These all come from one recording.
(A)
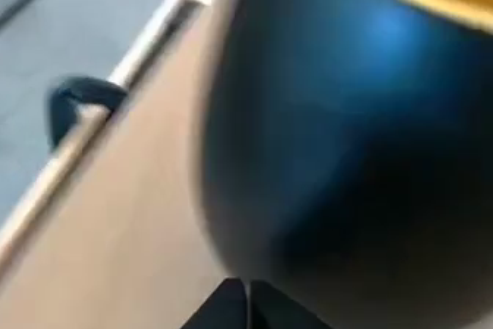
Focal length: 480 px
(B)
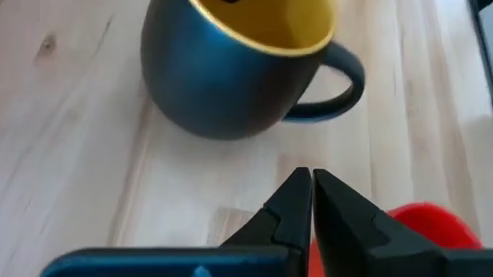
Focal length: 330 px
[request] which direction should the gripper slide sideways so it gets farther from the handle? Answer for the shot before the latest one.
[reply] Right.
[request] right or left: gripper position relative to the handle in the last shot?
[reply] Left.
